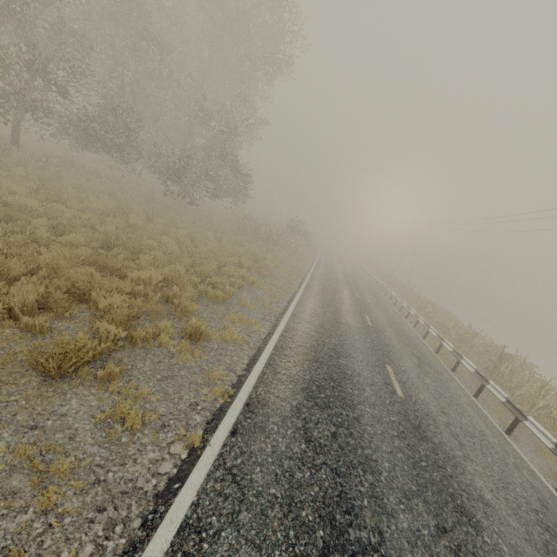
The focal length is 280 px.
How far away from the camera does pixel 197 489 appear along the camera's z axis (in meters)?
3.13

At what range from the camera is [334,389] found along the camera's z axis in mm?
6262

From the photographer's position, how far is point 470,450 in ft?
20.5

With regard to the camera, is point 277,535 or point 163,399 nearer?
point 277,535

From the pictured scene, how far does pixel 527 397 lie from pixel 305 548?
42.8 ft

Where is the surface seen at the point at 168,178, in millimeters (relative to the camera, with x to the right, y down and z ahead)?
(-7505, -6793, 18984)

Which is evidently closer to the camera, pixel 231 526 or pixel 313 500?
pixel 231 526

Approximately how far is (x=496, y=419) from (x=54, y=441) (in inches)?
479

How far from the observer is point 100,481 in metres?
2.95

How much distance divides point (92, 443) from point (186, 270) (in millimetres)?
7330

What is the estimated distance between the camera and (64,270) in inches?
227

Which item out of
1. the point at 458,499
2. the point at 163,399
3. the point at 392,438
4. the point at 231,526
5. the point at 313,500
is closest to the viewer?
the point at 231,526

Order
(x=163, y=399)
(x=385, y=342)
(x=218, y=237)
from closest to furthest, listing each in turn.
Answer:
(x=163, y=399) → (x=385, y=342) → (x=218, y=237)

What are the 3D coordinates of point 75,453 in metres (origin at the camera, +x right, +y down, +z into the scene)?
(-2.26, 1.95, 3.10)

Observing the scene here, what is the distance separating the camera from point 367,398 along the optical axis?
21.3 feet

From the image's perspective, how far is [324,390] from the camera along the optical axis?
19.9ft

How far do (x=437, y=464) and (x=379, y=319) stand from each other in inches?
399

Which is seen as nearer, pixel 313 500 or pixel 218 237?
pixel 313 500

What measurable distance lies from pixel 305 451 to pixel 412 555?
64.7 inches

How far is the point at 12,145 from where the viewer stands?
15641 millimetres

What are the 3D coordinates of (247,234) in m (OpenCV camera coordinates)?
(-2.80, -3.99, 25.28)
